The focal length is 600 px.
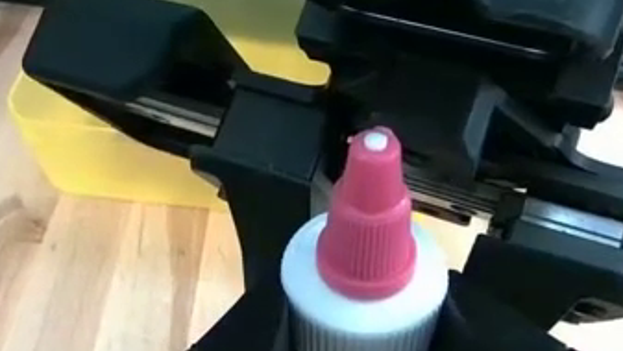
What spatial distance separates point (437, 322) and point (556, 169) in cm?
4.7

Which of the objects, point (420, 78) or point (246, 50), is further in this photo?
point (246, 50)

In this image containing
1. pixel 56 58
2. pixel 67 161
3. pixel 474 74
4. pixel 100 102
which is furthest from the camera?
pixel 67 161

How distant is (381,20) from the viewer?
0.363ft

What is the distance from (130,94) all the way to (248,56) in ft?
1.146

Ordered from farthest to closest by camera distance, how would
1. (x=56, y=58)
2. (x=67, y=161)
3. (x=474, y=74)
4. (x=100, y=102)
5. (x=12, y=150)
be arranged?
(x=12, y=150), (x=67, y=161), (x=100, y=102), (x=56, y=58), (x=474, y=74)

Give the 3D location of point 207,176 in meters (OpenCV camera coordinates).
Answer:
(-0.021, 0.000, 0.125)

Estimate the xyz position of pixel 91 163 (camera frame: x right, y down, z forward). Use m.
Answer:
(-0.122, -0.006, 0.336)

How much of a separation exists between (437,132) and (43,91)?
0.285 metres

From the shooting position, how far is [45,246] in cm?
33.6

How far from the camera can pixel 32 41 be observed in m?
0.134

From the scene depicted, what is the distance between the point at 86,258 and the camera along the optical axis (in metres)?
0.336

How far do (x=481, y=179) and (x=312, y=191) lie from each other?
36mm

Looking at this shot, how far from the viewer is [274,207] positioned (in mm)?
121

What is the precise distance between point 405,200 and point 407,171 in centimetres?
4.4

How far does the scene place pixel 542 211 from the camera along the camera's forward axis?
0.380 ft

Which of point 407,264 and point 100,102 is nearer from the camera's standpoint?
point 407,264

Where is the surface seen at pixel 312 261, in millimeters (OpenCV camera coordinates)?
(0, 13, 92)

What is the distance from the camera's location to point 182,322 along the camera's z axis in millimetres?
319

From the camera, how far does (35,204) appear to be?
0.354 m

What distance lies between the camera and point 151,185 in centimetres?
35.1

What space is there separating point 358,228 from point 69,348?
0.876 feet

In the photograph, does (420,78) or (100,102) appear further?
(100,102)
